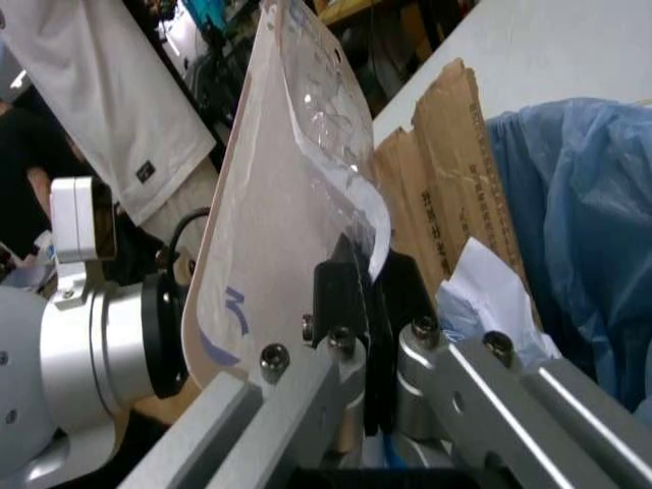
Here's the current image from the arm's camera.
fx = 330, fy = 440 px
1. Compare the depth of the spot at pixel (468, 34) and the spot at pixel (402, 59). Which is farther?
The spot at pixel (402, 59).
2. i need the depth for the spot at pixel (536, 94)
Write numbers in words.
Thirty-six centimetres.
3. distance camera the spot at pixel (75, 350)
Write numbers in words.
Nineteen centimetres.
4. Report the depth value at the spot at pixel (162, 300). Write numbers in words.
Twenty-one centimetres.
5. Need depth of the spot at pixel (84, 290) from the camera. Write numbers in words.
Twenty centimetres.
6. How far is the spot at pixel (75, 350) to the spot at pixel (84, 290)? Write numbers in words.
Three centimetres.
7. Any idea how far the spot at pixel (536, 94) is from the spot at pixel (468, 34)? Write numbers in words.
Twenty-two centimetres.
